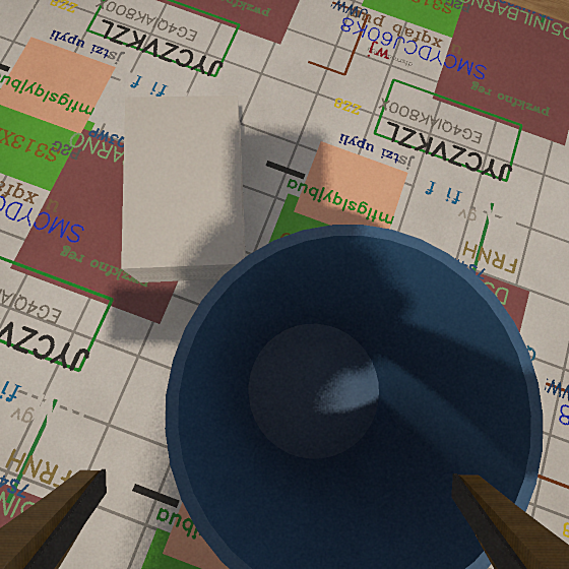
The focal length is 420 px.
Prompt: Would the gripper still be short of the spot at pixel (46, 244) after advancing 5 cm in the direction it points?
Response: Yes.

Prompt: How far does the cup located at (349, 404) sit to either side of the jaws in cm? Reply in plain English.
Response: 2.9 cm right, more or less.

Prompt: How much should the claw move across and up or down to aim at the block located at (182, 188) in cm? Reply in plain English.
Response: Adjust 4.1 cm left and 7.2 cm up.

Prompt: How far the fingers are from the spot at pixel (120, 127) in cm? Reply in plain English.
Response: About 18.7 cm from the spot at pixel (120, 127).

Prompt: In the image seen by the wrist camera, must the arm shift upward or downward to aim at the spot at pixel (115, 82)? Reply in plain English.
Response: Camera frame says up.

